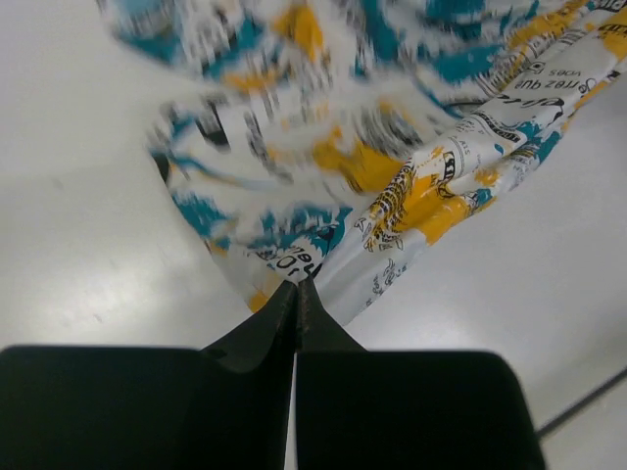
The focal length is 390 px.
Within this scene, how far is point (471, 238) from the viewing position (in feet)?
1.479

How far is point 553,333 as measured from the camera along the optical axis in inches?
18.62

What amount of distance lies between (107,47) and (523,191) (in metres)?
0.491

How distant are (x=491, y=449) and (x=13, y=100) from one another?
415 millimetres

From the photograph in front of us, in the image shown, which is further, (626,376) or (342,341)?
(626,376)

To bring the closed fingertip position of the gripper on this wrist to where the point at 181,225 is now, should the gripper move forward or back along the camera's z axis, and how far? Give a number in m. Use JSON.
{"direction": "forward", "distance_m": 0.200}

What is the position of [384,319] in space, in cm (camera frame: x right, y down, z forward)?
(7.4, 8.4, 40.1)

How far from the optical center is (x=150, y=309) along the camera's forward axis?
0.332 meters

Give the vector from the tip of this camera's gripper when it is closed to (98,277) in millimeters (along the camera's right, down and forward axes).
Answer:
(-176, 16, 173)

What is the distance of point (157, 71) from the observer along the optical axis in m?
0.360

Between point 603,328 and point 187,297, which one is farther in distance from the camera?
point 603,328

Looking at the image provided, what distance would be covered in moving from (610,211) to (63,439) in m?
0.671

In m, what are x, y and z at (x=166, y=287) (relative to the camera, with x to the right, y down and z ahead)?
(-0.130, 0.043, 0.339)

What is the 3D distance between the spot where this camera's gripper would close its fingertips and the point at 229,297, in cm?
22.0

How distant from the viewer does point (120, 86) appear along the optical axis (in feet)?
1.141

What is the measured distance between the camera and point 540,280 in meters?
0.478

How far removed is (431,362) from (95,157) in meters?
0.371

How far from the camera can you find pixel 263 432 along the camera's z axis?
0.062 metres

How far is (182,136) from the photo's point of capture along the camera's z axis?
360mm

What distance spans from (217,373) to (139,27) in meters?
0.414

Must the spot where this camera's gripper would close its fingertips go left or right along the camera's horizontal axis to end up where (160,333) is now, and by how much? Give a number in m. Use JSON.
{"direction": "left", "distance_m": 0.127}

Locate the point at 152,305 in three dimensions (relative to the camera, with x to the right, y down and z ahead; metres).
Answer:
(-0.140, 0.058, 0.333)

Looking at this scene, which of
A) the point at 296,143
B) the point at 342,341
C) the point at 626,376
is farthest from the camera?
the point at 626,376

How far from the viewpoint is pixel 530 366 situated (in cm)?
45.5

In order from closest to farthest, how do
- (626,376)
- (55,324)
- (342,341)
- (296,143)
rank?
(342,341), (55,324), (296,143), (626,376)

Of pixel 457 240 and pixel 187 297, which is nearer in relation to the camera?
pixel 187 297

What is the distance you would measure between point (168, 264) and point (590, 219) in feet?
1.771
